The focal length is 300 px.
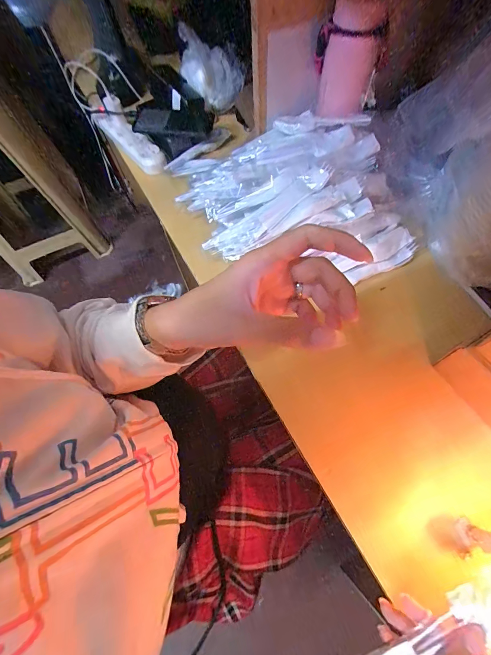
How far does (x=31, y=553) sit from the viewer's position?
5.92 inches

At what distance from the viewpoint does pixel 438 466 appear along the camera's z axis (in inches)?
14.83

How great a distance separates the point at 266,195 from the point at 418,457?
44.0cm

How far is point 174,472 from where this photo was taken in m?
0.257

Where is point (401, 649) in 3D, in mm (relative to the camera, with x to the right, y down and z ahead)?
(125, 258, 240)

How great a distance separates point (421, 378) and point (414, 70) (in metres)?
0.429

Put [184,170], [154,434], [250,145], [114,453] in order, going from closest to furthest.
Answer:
[114,453] < [154,434] < [250,145] < [184,170]

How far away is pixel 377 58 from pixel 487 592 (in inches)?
23.70

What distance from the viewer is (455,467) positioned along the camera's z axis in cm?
37.0

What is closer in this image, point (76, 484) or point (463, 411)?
point (76, 484)

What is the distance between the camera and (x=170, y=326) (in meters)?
0.223

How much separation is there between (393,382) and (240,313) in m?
0.317

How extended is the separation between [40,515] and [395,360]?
1.434 ft

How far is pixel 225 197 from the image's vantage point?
51.2 cm

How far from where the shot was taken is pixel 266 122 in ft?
1.723

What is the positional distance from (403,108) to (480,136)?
0.376ft

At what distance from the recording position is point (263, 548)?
0.403 m

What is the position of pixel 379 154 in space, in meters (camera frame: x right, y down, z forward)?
(0.211, -0.273, 0.470)

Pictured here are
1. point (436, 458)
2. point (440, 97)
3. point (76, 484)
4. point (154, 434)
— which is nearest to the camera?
point (76, 484)

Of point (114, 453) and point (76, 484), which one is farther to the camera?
point (114, 453)

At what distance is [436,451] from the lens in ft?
1.264

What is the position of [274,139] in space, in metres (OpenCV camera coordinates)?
(0.049, -0.321, 0.509)
